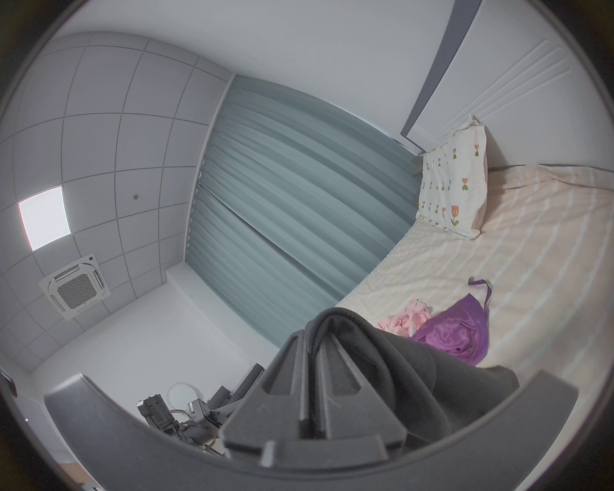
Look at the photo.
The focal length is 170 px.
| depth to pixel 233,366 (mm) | 2294 |
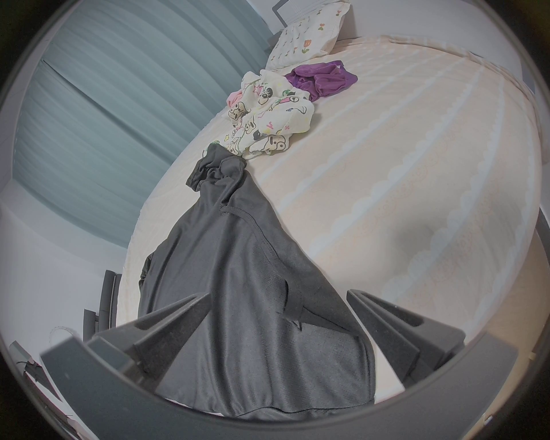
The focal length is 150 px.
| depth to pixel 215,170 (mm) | 326 |
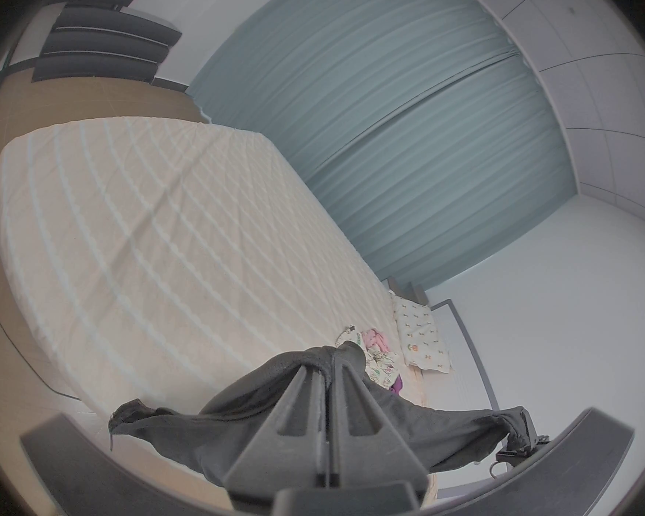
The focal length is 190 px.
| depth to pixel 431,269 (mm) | 1791 |
